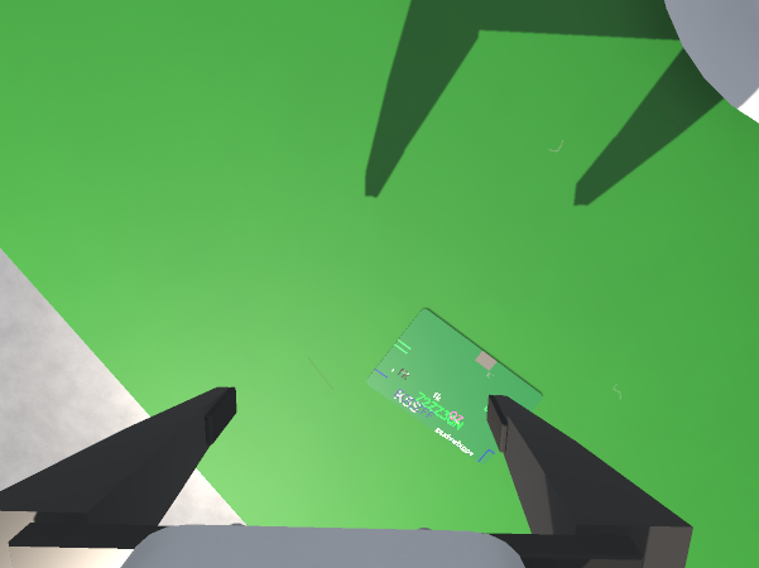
### The surface at [259, 317] is the target. How far do I shift sideways and vertically to align? (Unit: m)
0.062 metres left and 0.010 metres up in the gripper's own frame.

### Relative to the hand, does the card @ [447, 384] fall on the left or right?
I'd say right.

### I'm the arm. In my wrist camera, how far is the surface at [288, 427] above or below where I'm pointing? (Unit: m)
0.055 metres down relative to the gripper axis.

### How much lateral travel brings the tool tip in line with the surface at [715, 264]? (Unit: m)
Close to 0.182 metres right.

### Moving forward 0.039 metres along where it's aimed, does the hand stay short of the card @ [447, 384]? Reply YES or NO.
YES

### Is the surface at [288, 427] sitting left or right of the fingertips?
Left!

